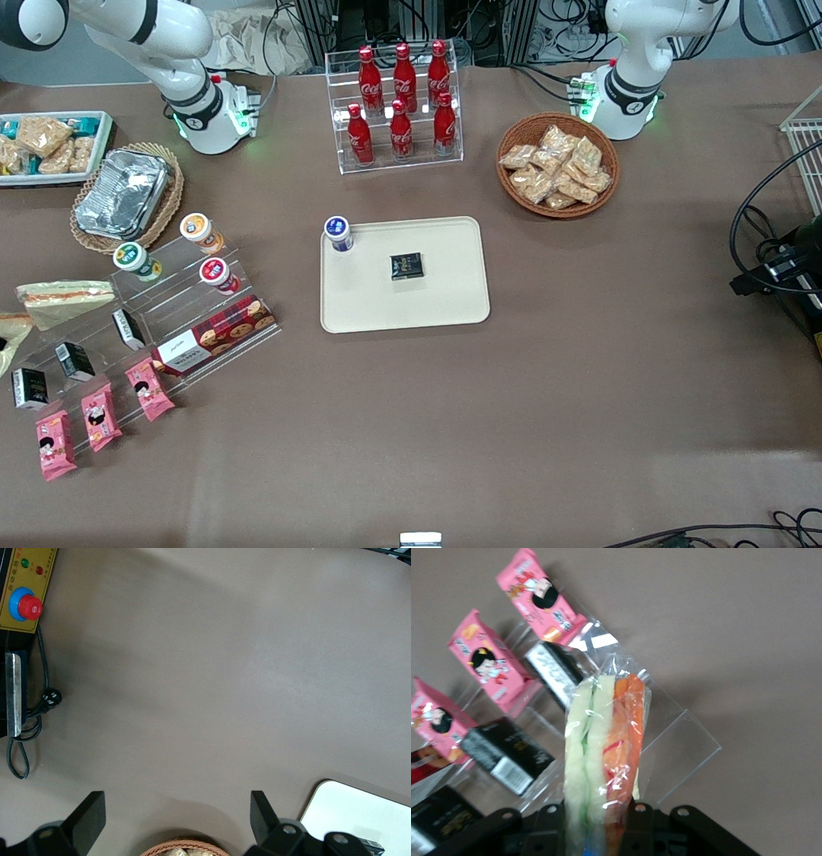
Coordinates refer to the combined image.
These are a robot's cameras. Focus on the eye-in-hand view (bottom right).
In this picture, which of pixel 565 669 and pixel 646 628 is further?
pixel 646 628

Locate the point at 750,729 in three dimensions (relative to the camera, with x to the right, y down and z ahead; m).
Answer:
(0.172, 0.035, 0.322)

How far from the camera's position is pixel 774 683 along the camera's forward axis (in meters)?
0.31

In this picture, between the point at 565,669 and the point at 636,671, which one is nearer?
the point at 565,669

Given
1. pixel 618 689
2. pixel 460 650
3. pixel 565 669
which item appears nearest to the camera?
pixel 618 689

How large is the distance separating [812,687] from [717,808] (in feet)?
0.66

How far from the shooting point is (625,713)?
133 mm

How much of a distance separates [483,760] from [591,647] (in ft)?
0.61

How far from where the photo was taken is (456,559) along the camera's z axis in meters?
0.34

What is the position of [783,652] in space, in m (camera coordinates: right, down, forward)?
(0.205, -0.062, 0.305)

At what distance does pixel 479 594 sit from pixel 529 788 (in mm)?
284

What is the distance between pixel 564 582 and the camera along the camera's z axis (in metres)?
0.33

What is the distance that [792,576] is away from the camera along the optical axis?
293 millimetres

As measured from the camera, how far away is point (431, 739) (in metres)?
0.31

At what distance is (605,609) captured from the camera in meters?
0.32

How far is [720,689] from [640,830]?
0.888ft

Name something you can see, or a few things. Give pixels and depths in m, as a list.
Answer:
- sandwich (607, 740): 0.124 m

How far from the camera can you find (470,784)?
0.38 m
